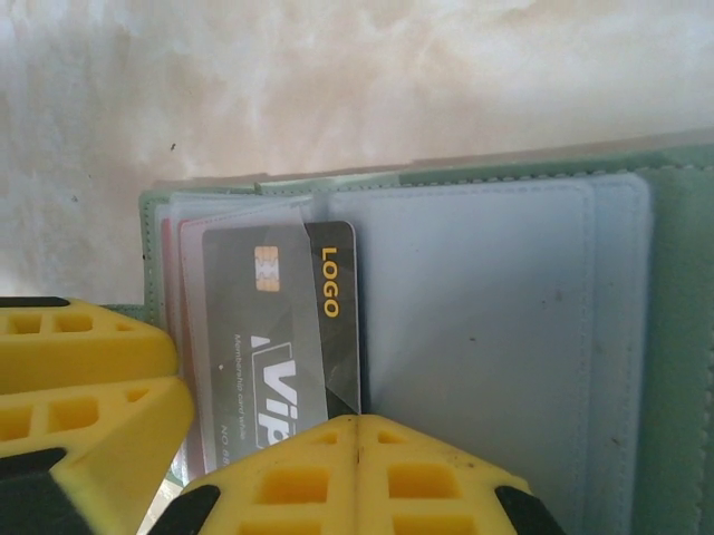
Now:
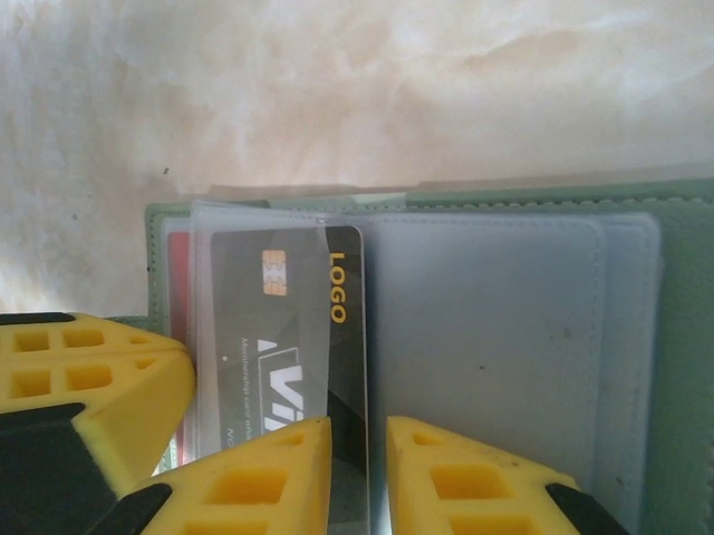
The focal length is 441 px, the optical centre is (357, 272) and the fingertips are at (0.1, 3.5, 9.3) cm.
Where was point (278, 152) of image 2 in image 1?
[295, 121]
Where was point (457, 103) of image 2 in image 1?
[493, 61]
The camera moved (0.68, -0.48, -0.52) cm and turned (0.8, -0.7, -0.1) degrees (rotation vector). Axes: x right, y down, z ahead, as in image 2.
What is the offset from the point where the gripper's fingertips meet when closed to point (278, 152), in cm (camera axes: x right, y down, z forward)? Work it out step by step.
Match in image 1: (295, 121)
Lens distortion: small
With the camera's turn undone = (295, 121) rotated by (-0.8, 0.7, 0.1) degrees = (301, 128)
Shift in y = 128 - 152 = -24 px
Pixels from centre = 128 - 272 = -144 px
Depth = (focal length * move down - pixels from centre * move ahead) / shift = (441 * (-0.48) - (-144) * (-0.52)) / (-24) = (-211.68 - 74.88) / (-24) = -286.56 / (-24) = 11.9 cm
Right of the camera = (x - centre x) * depth / focal length = (278 - 357) * 11.9 / 441 = -2.1 cm
Down from the camera = (y - centre y) * depth / focal length = (152 - 272) * 11.9 / 441 = -3.2 cm
From the fingertips = (right, down, depth) - fingertips = (-2.1, -3.2, 11.9) - (0.1, 3.5, 9.3) = (-2.2, -6.7, 2.6) cm
Between the fingers? no
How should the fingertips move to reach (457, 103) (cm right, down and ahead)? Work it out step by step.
Match in image 1: (493, 61)
Lens distortion: small
With the camera's turn undone = (493, 61) rotated by (-0.8, 0.7, 0.1) degrees = (498, 68)
Shift in x = 498 - 457 = 41 px
Pixels from centre = 498 - 357 = 141 px
Depth = (focal length * move right - pixels from centre * move ahead) / shift = (441 * 0.68 - 141 * (-0.52)) / 41 = (299.88 - (-73.32)) / 41 = 373.2 / 41 = 9.1 cm
Right of the camera = (x - centre x) * depth / focal length = (457 - 357) * 9.1 / 441 = 2.1 cm
Down from the camera = (y - centre y) * depth / focal length = (103 - 272) * 9.1 / 441 = -3.5 cm
From the fingertips = (right, down, depth) - fingertips = (2.1, -3.5, 9.1) - (0.1, 3.5, 9.3) = (2.0, -7.0, -0.2) cm
Between the fingers? no
